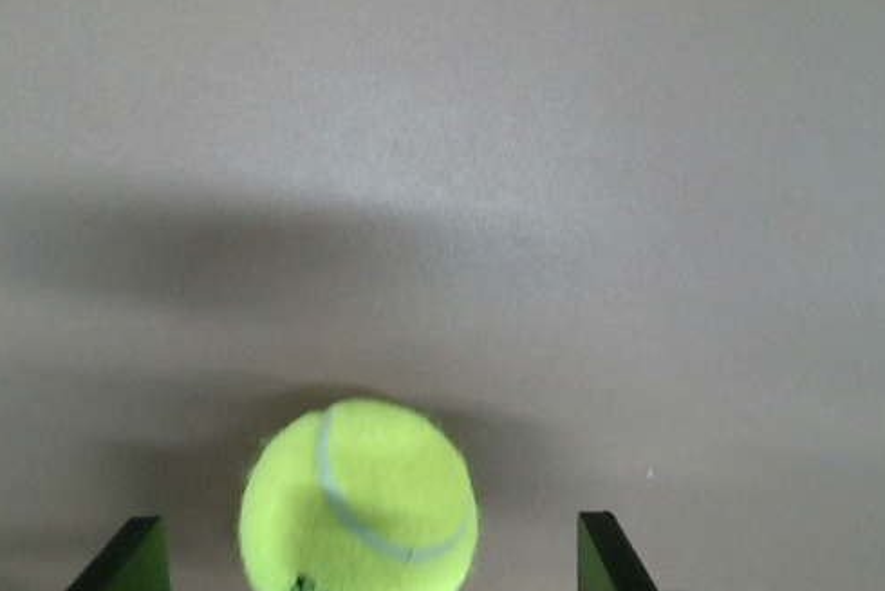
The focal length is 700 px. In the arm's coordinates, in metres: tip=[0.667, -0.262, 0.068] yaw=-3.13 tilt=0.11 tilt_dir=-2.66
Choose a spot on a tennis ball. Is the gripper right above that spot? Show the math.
Tennis ball: at (356, 515)
Where the gripper would land: (371, 504)
Gap right in the image ≈ -0.004 m
Gap up in the image ≈ -0.002 m
Image right, in the arm's axes = (cos(yaw), sin(yaw)) = (cos(-3.13), sin(-3.13)) = (-1.000, -0.012)
Image up, in the arm's axes = (-sin(yaw), cos(yaw)) = (0.012, -1.000)
Move = gap right * image right + gap up * image up = -0.004 * (-1.000, -0.012) + (-0.002) * (0.012, -1.000) = (0.004, 0.002) m
Goal = tip + move = (0.667, -0.262) + (0.004, 0.002) = (0.671, -0.260) m
Length of the move = sqrt(0.004^2 + 0.002^2) = 0.004 m
Lined up (within 0.02 m)? 0.004 < 0.02, so yes
